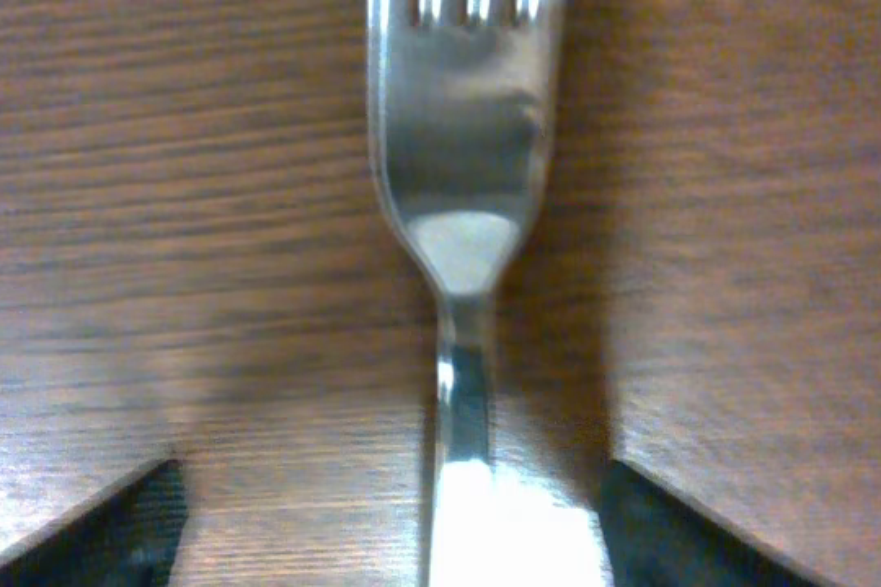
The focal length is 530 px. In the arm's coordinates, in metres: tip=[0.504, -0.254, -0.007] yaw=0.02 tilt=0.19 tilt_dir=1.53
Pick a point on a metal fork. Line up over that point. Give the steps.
Metal fork: at (462, 51)
Going straight down, the gripper lands at: (385, 477)
Gap right in the picture ≈ 0.010 m
Gap up in the picture ≈ 0.071 m
Picture right, in the arm's axes = (cos(yaw), sin(yaw)) = (cos(0.02), sin(0.02)) = (1.000, 0.020)
Picture up, in the arm's axes = (-sin(yaw), cos(yaw)) = (-0.020, 1.000)
Move = gap right × picture right + gap up × picture up = 0.010 × (1.000, 0.020) + 0.071 × (-0.020, 1.000) = (0.009, 0.071) m
Goal = tip + move = (0.504, -0.254) + (0.009, 0.071) = (0.513, -0.183) m
Distance to move = √(0.009² + 0.071²) = 0.072 m
Lined up before moving (within 0.02 m)? 0.072 ≥ 0.02, so no
